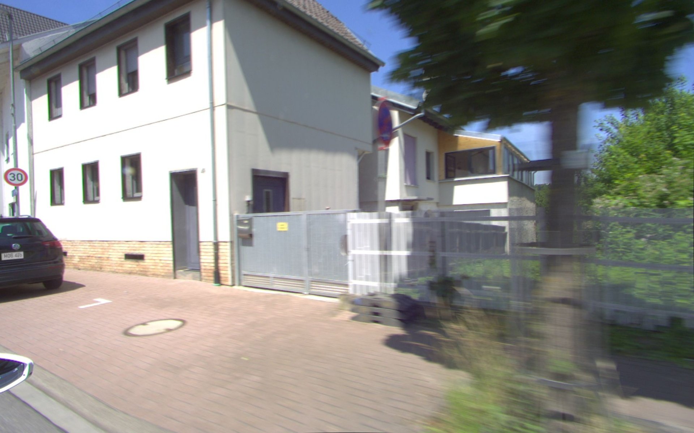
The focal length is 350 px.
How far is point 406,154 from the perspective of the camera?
44.3 feet

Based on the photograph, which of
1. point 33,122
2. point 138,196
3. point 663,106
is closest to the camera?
point 663,106

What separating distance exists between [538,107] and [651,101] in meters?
0.71

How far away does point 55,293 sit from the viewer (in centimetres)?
742

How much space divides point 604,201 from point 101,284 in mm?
9711

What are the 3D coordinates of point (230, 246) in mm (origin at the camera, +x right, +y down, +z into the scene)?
(-2552, 481, 7707)

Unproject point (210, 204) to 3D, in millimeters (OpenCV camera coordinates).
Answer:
(-3085, -406, 7975)

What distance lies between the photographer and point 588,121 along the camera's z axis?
1.91 m

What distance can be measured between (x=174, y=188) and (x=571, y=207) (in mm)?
8683

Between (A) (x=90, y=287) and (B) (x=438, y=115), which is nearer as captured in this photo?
(B) (x=438, y=115)

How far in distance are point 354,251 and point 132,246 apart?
710cm

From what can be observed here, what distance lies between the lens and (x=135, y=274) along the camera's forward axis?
30.9 feet

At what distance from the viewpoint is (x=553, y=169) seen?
1886 millimetres

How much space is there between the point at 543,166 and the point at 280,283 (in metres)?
5.96

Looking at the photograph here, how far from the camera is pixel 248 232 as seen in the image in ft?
24.5

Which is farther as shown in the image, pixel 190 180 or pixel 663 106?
pixel 190 180

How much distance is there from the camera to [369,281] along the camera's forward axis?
571 cm

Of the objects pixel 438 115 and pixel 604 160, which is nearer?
pixel 604 160

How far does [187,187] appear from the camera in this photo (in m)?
8.83

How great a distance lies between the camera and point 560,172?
1.95 metres

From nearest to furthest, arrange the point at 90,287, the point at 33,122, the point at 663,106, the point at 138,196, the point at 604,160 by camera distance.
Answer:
the point at 604,160
the point at 663,106
the point at 90,287
the point at 138,196
the point at 33,122

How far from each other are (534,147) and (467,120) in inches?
31.0

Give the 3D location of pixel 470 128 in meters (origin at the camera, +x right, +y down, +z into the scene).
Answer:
(0.90, -0.67, 2.60)
